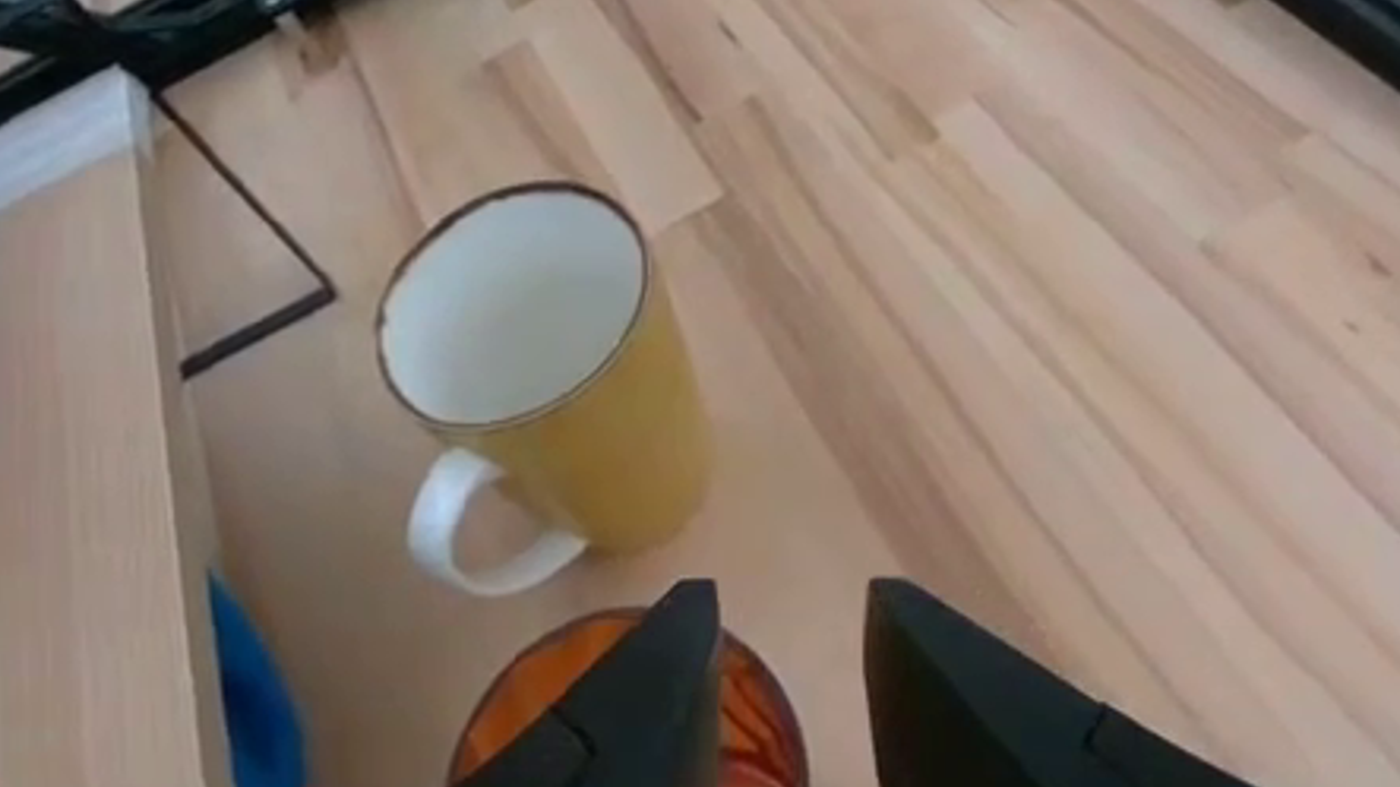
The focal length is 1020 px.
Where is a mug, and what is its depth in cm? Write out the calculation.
Position in the image: (538, 374)
Opposite edges: (419, 417), (679, 339)
Size in pixels = √((679 - 419)² + (417 - 339)²) = 271 px
Real size ≈ 8.4 cm
Distance from the camera = focal length · real size / size in pixels = 1020 · 8.4 / 271 = 31.6 cm
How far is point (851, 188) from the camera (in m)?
0.464
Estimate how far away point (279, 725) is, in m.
0.387
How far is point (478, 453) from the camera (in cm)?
31.0
